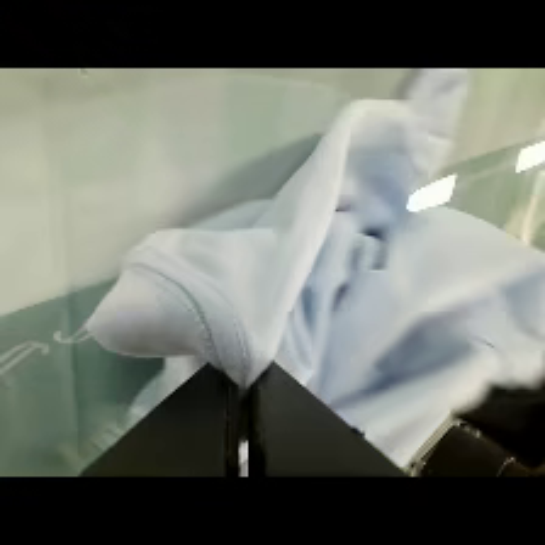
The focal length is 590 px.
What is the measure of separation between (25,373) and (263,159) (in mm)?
136

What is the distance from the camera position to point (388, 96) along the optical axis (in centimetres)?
31.8

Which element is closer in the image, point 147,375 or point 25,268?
point 25,268

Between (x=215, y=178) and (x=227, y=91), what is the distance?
0.037 metres

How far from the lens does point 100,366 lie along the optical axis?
0.810 ft

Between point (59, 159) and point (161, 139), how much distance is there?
0.137 ft

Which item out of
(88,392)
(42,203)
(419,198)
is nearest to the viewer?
(42,203)

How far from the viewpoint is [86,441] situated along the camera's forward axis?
25.9cm

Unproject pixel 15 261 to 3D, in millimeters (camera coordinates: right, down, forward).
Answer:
(-80, -7, 195)

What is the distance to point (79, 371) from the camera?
0.239m

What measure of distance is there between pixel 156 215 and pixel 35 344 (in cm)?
6.7

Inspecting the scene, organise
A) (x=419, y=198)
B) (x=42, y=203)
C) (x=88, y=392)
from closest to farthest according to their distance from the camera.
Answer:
(x=42, y=203) < (x=88, y=392) < (x=419, y=198)

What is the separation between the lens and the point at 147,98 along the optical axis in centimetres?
20.2

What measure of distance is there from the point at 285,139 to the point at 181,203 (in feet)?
0.209

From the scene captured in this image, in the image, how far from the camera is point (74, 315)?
0.736 feet

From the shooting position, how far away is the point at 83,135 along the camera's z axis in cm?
19.1

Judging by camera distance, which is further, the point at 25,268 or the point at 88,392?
the point at 88,392

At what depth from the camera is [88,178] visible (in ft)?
0.659

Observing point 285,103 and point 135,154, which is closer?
point 135,154

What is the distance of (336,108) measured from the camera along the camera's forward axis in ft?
0.947

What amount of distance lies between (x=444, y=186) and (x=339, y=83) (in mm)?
167

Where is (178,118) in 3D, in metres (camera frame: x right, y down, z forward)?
(-0.028, -0.061, 0.217)

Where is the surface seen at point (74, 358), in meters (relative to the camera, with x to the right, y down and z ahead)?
(-0.072, 0.031, 0.234)
